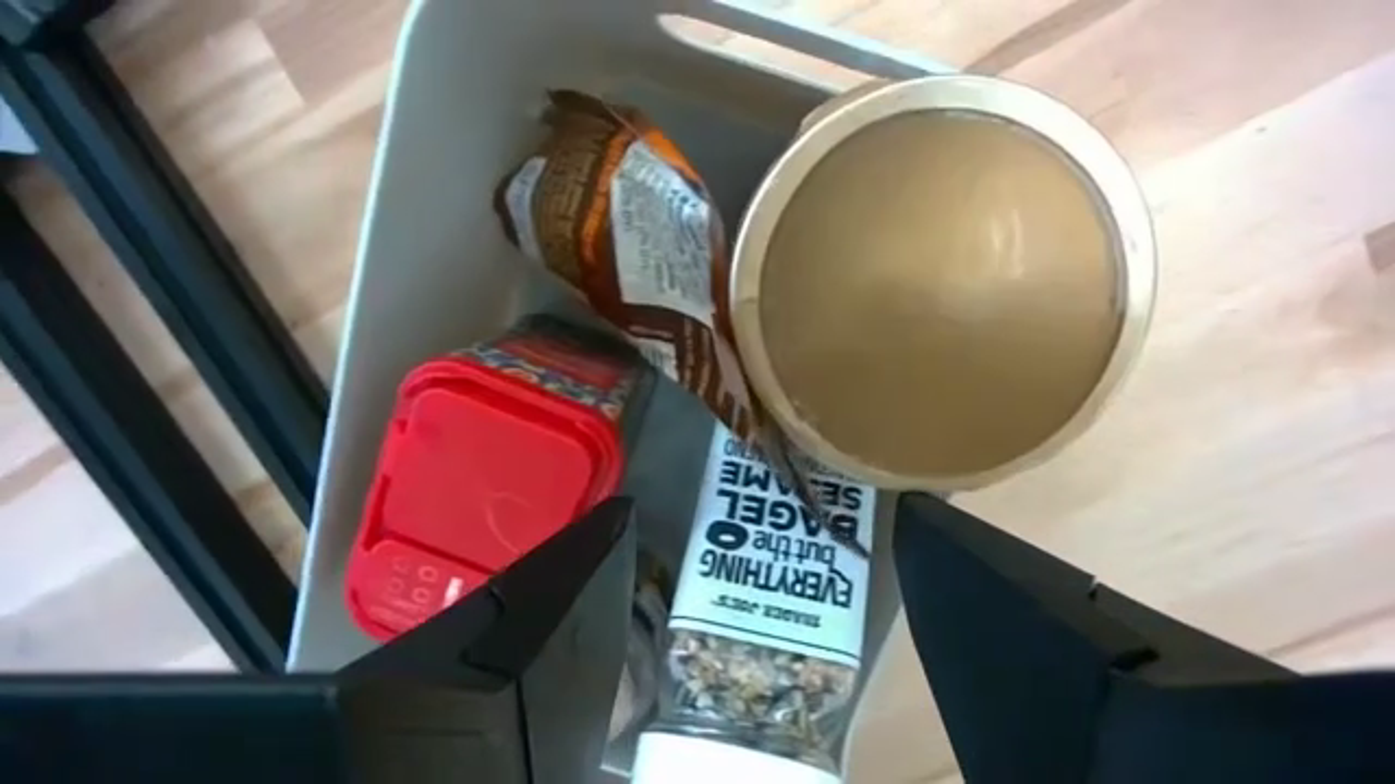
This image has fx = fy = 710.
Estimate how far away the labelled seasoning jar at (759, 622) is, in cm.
15.4
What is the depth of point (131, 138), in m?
0.206
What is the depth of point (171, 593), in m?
0.258
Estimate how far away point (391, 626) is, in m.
0.154
